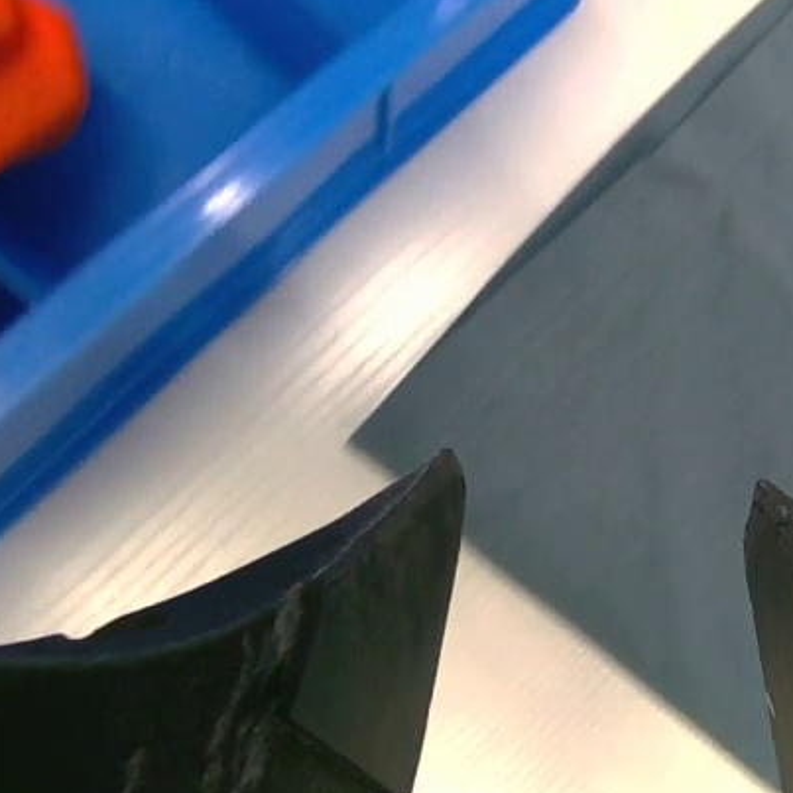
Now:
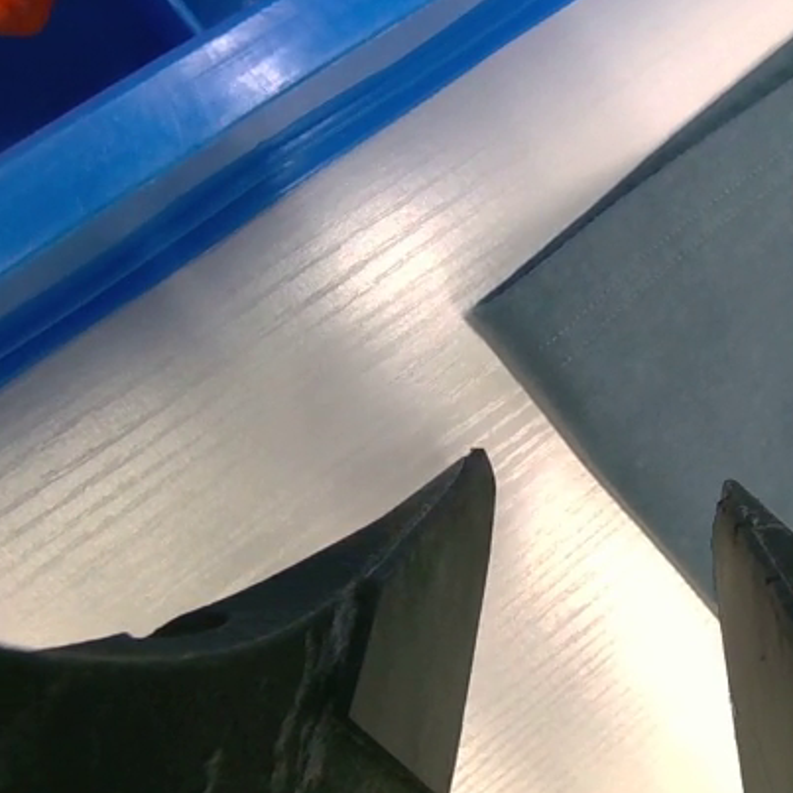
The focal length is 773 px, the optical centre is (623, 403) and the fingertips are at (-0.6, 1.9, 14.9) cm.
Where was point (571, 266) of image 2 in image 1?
[427, 388]
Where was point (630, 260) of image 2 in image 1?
[478, 374]
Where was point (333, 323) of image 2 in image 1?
[225, 478]
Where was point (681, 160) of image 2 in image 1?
[511, 284]
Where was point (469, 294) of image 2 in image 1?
[338, 432]
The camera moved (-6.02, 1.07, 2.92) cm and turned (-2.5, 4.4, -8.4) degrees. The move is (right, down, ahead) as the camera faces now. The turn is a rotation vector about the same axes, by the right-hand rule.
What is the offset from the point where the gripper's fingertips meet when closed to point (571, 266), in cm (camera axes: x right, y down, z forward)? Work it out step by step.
Same point in image 1: (427, 388)
Lens distortion: small
Corrected for the turn = (427, 388) rotated by (2.5, -4.4, 8.4) degrees = (369, 320)
Disparity in x = 369 - 571 = -202 px
Pixels from centre = 369 - 623 = -254 px
Depth = (focal length · move right - pixels from centre · move ahead) / disparity = (773 · (-6.02) - (-254) · 2.92) / (-202) = (-4653.46 - (-741.68)) / (-202) = -3911.78 / (-202) = 19.4 cm
Right of the camera = (x - centre x) · depth / focal length = (571 - 623) · 19.4 / 773 = -1.3 cm
Down from the camera = (y - centre y) · depth / focal length = (266 - 403) · 19.4 / 773 = -3.4 cm
Offset = (right, down, depth) - fingertips = (-1.3, -3.4, 19.4) - (-0.6, 1.9, 14.9) = (-0.7, -5.3, 4.5) cm
If I closed now, would that point be between the fingertips? no
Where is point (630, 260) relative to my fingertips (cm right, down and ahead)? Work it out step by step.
Same point in image 1: (478, 374)
Lens distortion: small
Corrected for the turn = (478, 374) rotated by (2.5, -4.4, 8.4) degrees = (424, 314)
Disparity in x = 424 - 630 = -206 px
Pixels from centre = 424 - 623 = -199 px
Depth = (focal length · move right - pixels from centre · move ahead) / disparity = (773 · (-6.02) - (-199) · 2.92) / (-206) = (-4653.46 - (-581.08)) / (-206) = -4072.38 / (-206) = 19.8 cm
Right of the camera = (x - centre x) · depth / focal length = (630 - 623) · 19.8 / 773 = 0.2 cm
Down from the camera = (y - centre y) · depth / focal length = (260 - 403) · 19.8 / 773 = -3.7 cm
Offset = (right, down, depth) - fingertips = (0.2, -3.7, 19.8) - (-0.6, 1.9, 14.9) = (0.8, -5.6, 4.9) cm
If I closed now, would that point be between the fingertips? no
